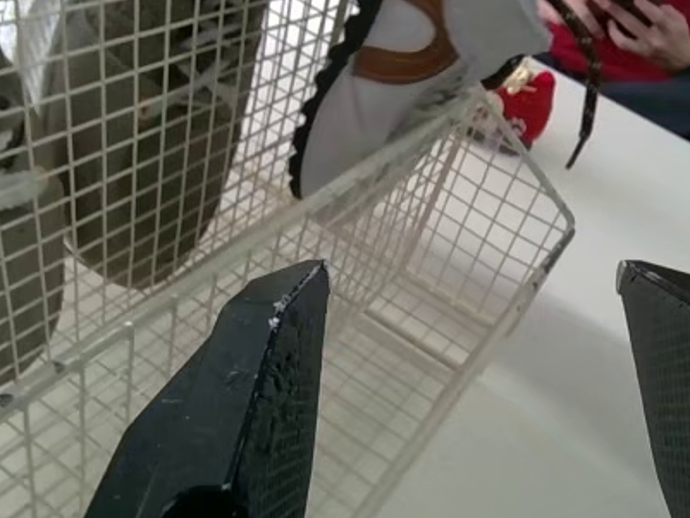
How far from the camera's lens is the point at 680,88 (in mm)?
758

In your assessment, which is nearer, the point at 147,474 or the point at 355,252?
the point at 147,474

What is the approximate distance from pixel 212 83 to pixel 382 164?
8.0 centimetres

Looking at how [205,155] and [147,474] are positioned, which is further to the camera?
[205,155]

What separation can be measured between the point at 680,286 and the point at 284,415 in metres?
0.050

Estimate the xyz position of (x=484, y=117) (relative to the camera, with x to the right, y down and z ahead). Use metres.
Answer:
(0.057, -0.057, 0.269)

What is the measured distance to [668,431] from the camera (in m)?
0.081

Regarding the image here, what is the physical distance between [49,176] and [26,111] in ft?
0.073

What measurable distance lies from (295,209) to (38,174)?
85 mm

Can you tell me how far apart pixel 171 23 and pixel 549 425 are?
0.259 metres

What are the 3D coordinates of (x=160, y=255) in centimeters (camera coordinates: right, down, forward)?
(-7.6, -0.2, 29.1)

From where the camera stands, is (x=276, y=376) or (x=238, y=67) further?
(x=238, y=67)

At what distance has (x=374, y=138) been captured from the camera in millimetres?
247

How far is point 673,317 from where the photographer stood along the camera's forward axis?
0.261ft

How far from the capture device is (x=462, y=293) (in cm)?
40.4

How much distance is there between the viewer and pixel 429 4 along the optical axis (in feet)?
0.703

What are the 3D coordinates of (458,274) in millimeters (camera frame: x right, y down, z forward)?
(70, 9, 415)

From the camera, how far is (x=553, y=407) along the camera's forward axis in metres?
0.355

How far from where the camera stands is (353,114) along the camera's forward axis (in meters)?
0.244

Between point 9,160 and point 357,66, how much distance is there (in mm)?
113

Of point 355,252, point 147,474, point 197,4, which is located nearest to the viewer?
point 147,474

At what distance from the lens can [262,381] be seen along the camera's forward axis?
69 millimetres

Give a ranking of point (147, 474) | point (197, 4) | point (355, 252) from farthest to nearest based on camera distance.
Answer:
point (355, 252) → point (197, 4) → point (147, 474)
